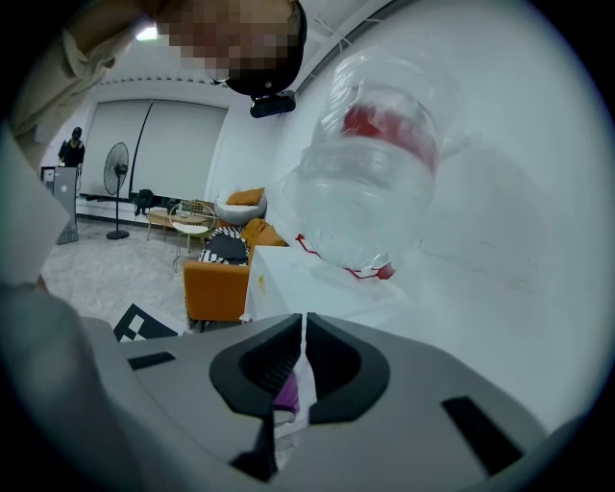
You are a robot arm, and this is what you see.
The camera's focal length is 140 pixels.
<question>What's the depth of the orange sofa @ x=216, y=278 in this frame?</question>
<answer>The orange sofa @ x=216, y=278 appears at a camera distance of 70.9 cm.</answer>
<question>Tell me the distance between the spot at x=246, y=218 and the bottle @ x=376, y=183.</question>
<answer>The Euclidean distance from the spot at x=246, y=218 to the bottle @ x=376, y=183 measures 194.7 cm.</answer>
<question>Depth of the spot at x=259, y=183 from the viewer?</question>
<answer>From where the picture was taken, the spot at x=259, y=183 is about 233.7 cm away.</answer>
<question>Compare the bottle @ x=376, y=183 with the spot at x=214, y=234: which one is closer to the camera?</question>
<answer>Looking at the bottle @ x=376, y=183 and the spot at x=214, y=234, what sits nearer the lens is the bottle @ x=376, y=183.</answer>
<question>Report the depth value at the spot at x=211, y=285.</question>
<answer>Seen from the camera, the spot at x=211, y=285 lies at a depth of 70.5 cm.</answer>
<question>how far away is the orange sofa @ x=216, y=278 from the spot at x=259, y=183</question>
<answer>As the crow flies, the spot at x=259, y=183 to the orange sofa @ x=216, y=278 is 207.3 cm.</answer>
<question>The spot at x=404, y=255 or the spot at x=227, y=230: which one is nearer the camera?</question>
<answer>Between the spot at x=404, y=255 and the spot at x=227, y=230, the one more in the foreground is the spot at x=404, y=255.</answer>
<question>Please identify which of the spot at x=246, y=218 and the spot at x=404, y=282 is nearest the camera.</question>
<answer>Of the spot at x=246, y=218 and the spot at x=404, y=282, the shallower in depth is the spot at x=404, y=282.</answer>
